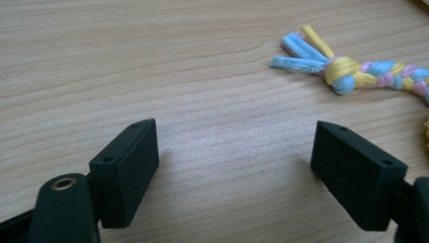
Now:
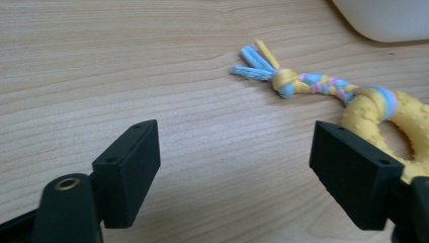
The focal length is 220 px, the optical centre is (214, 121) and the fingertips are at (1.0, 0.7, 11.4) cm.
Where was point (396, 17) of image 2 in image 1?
out of view
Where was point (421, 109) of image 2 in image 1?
out of view
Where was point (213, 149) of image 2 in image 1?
[252, 157]
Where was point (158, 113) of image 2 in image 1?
[185, 114]
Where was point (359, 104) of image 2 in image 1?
out of view
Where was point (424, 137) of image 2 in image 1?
out of view
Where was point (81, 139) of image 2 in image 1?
[98, 142]
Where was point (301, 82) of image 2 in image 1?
[364, 73]
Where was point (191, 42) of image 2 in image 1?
[224, 33]
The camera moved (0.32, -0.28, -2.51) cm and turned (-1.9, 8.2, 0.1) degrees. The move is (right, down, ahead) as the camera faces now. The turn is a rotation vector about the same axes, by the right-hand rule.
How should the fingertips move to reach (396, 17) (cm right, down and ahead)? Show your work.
Same point in image 1: out of view, so can't triangulate
Depth ≈ 17.1 cm
Right of the camera = (x − centre x) × depth ÷ focal length = (396 − 214) × 17.1 ÷ 220 = 14.1 cm
Down from the camera = (y − centre y) × depth ÷ focal length = (17 − 121) × 17.1 ÷ 220 = -8.1 cm
From the fingertips = (right, down, depth) − fingertips = (14.1, -8.1, 17.1) − (1.0, 0.7, 11.4) = (13.1, -8.8, 5.7) cm
Is that point where the fingertips would close? no
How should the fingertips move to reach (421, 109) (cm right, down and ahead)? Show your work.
Same point in image 1: out of view, so can't triangulate
Depth ≈ 14.1 cm
Right of the camera = (x − centre x) × depth ÷ focal length = (421 − 214) × 14.1 ÷ 220 = 13.3 cm
Down from the camera = (y − centre y) × depth ÷ focal length = (109 − 121) × 14.1 ÷ 220 = -0.8 cm
From the fingertips = (right, down, depth) − fingertips = (13.3, -0.8, 14.1) − (1.0, 0.7, 11.4) = (12.3, -1.5, 2.7) cm
Is that point where the fingertips would close? no
